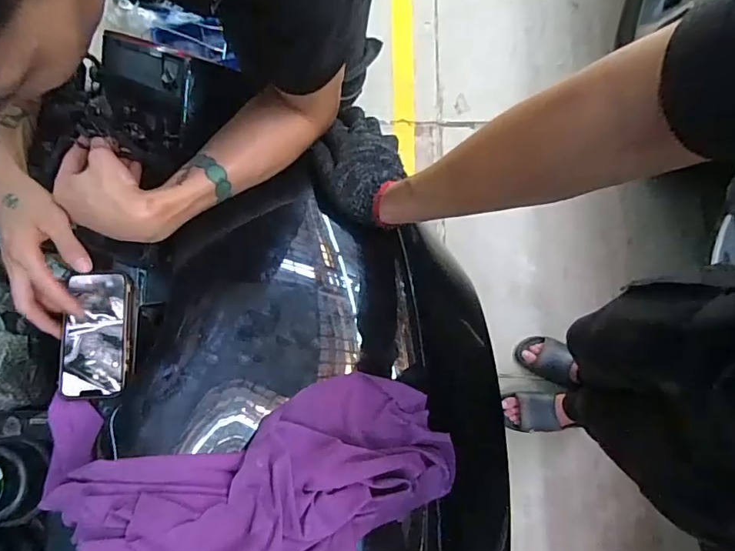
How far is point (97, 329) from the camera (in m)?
0.522
